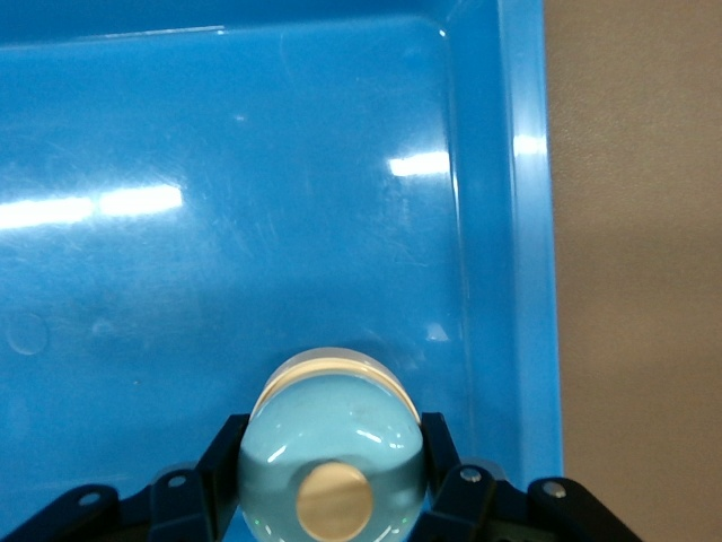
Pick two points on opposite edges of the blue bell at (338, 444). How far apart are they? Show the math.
True span: about 5.3 cm
Edges: (240, 444), (423, 444)
Span in the image = 423 - 240 = 183 px
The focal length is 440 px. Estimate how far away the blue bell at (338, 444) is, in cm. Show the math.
Distance from the camera = focal length * true span / span in the image = 440 * 5.3 / 183 = 12.7 cm
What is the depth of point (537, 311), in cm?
14.3
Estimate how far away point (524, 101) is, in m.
0.137
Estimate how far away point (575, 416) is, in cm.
17.9
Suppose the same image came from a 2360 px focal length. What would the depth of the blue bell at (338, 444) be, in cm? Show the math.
Distance from the camera = focal length * true span / span in the image = 2360 * 5.3 / 183 = 68.3 cm
